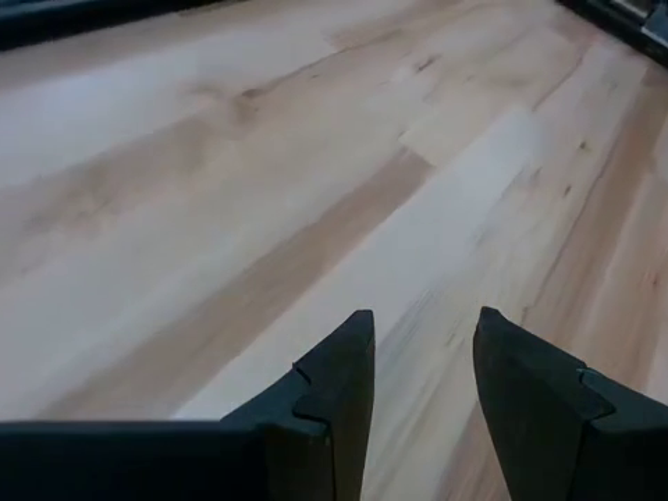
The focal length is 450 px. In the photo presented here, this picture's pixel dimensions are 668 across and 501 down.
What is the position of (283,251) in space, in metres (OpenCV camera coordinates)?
(-0.026, 0.000, 0.240)

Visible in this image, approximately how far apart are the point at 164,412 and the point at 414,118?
0.26 meters

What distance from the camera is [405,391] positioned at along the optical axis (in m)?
0.21

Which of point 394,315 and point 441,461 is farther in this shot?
point 394,315

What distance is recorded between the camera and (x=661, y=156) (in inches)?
15.98

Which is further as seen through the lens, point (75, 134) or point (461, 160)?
point (461, 160)

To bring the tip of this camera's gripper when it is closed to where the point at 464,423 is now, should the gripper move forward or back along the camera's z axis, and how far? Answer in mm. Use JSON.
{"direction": "forward", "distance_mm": 95}

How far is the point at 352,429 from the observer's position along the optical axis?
7.5cm

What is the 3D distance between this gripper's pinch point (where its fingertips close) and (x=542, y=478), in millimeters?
45

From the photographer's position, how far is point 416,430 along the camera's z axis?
0.20m

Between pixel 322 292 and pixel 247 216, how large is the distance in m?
0.06

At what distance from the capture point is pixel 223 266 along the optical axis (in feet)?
0.75

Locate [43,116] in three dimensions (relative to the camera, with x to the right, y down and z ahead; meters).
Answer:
(-0.156, -0.073, 0.259)

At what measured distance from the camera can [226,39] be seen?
0.35m

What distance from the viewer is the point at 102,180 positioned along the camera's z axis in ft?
0.80

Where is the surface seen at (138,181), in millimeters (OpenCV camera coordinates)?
(-101, -36, 247)

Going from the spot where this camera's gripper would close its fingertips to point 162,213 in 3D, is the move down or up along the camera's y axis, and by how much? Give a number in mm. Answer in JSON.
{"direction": "up", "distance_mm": 39}

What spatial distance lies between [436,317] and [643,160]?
0.31 metres

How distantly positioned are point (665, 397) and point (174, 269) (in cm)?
27.4

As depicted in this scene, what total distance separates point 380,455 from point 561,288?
0.16m

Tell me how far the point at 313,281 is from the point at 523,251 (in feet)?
0.47

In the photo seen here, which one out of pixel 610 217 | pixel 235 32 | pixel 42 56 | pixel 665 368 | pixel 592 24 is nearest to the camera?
pixel 665 368

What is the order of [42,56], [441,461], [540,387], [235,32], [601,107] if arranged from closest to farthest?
[540,387], [441,461], [42,56], [235,32], [601,107]

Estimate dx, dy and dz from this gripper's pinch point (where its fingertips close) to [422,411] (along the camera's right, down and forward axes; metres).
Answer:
(0.019, 0.054, 0.095)

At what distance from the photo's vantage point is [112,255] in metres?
0.22

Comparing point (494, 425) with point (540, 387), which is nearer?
point (540, 387)

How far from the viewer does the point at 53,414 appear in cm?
17.4
